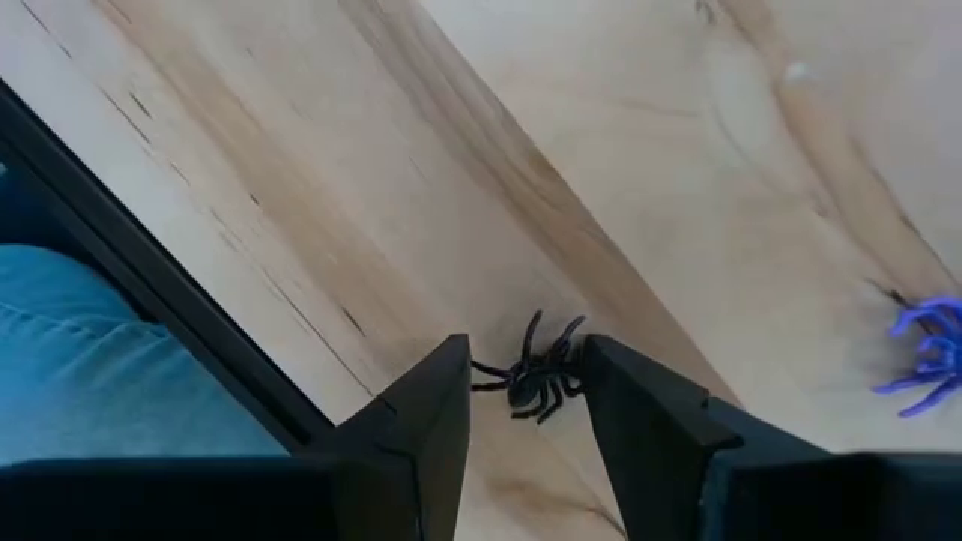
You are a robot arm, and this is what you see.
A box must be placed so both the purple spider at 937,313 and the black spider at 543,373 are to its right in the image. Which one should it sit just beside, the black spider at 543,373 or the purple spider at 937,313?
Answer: The black spider.
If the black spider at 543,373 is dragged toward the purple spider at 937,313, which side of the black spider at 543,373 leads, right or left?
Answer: Right.
